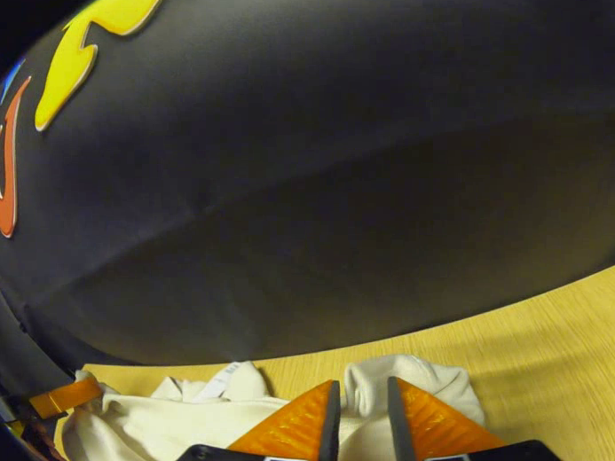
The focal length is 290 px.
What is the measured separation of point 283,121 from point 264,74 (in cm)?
3.5

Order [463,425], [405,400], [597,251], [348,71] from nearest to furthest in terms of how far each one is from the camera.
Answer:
[463,425], [405,400], [348,71], [597,251]

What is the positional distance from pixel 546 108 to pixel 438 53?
78 mm

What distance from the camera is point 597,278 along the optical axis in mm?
163

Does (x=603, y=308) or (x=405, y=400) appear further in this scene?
(x=603, y=308)

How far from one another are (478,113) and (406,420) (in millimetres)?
179

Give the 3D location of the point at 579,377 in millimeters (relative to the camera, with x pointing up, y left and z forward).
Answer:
(-113, -187, 103)

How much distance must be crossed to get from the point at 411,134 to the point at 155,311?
0.297 metres

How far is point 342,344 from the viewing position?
0.249m

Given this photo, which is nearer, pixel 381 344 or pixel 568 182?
pixel 568 182

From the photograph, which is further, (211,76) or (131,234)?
(131,234)

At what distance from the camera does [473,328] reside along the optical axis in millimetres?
200

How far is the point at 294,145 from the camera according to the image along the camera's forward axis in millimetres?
160

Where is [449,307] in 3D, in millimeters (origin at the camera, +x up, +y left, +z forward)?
(-72, -118, 209)

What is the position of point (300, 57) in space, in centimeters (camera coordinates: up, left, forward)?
(11.0, 1.0, 13.2)

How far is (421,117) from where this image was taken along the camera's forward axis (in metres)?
0.139

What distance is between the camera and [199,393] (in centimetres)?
25.9

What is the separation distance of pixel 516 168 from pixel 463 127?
4.8cm

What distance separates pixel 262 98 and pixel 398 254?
0.145 meters

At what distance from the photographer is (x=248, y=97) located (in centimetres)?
14.8

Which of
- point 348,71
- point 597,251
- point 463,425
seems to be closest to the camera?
point 463,425

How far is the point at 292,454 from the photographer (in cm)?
6.5

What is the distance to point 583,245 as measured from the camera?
0.514 feet
